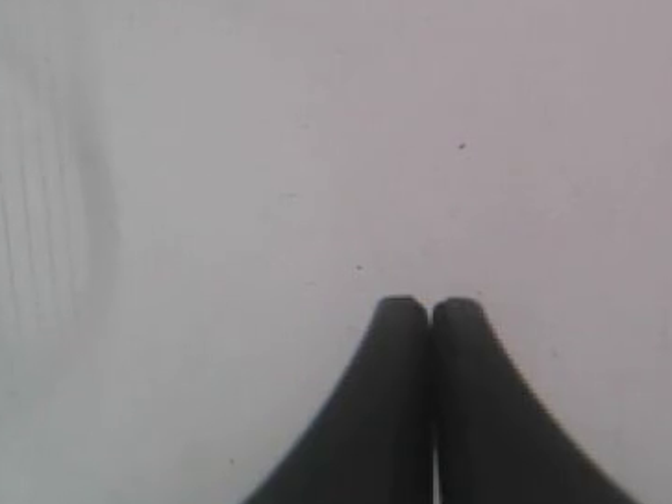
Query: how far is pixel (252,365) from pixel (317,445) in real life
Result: 7.7 in
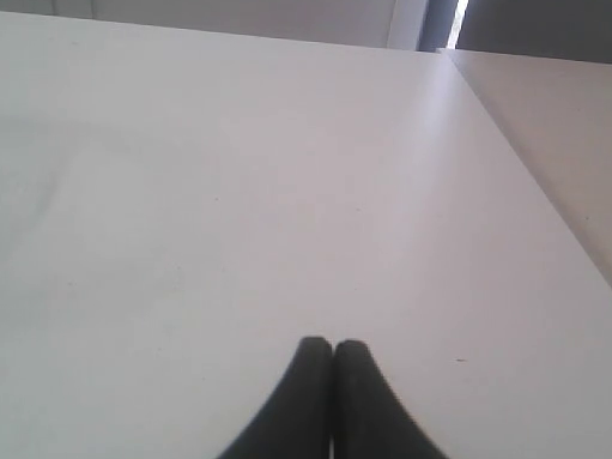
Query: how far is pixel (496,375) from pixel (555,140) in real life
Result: 13.2 in
